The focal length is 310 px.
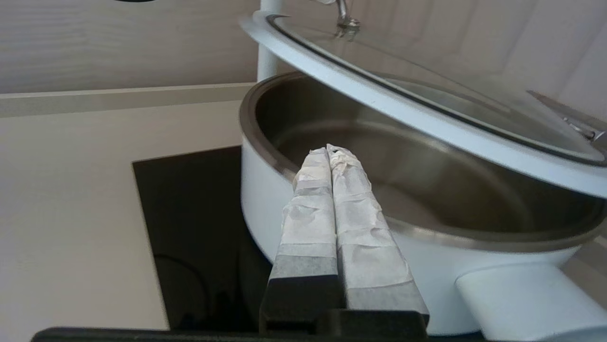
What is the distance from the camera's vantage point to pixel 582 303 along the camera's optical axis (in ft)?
0.535

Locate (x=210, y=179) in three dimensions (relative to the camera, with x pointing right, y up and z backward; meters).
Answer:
(-0.111, -0.008, -0.357)

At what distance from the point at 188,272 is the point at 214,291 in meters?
0.029

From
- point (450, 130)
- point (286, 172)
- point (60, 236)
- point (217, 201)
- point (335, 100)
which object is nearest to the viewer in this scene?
point (450, 130)

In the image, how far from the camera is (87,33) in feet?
1.510

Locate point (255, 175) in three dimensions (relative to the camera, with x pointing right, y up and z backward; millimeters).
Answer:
(-39, -2, -238)

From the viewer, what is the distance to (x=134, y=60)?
0.505 metres

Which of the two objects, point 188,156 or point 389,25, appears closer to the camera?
point 188,156

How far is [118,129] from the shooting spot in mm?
428

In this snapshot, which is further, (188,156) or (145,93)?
(145,93)

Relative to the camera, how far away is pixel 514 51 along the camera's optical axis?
15.64 inches

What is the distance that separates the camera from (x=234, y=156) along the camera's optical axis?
40.8cm

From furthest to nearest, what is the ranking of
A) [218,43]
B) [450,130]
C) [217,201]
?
[218,43], [217,201], [450,130]

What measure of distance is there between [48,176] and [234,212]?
20.6cm

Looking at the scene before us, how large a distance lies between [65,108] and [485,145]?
0.541 meters

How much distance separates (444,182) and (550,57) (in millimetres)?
196

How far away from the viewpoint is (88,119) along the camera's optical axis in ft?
1.447

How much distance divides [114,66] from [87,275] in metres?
0.395

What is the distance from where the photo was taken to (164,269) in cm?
24.4

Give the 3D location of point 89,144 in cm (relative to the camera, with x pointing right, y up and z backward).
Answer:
(-27.8, 3.7, -38.8)

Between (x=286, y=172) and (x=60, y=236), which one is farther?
(x=60, y=236)

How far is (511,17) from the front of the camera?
394mm

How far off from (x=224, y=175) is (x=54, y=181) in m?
0.174
